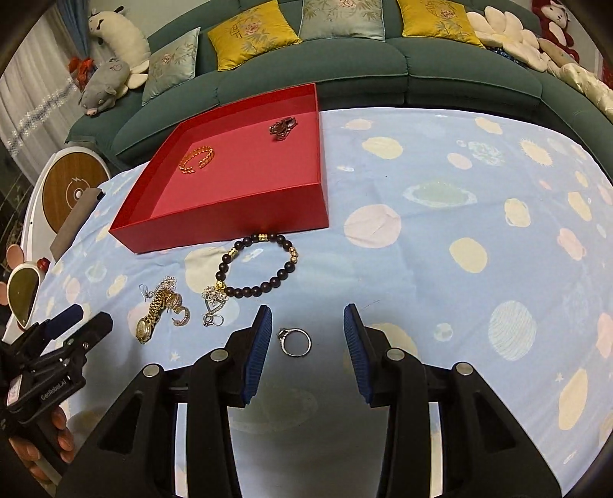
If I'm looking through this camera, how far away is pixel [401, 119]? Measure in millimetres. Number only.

270

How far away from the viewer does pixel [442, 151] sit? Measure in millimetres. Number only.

223

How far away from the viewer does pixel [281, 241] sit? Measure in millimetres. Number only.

193

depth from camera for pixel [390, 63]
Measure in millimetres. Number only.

587

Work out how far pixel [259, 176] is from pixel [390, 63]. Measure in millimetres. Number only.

728

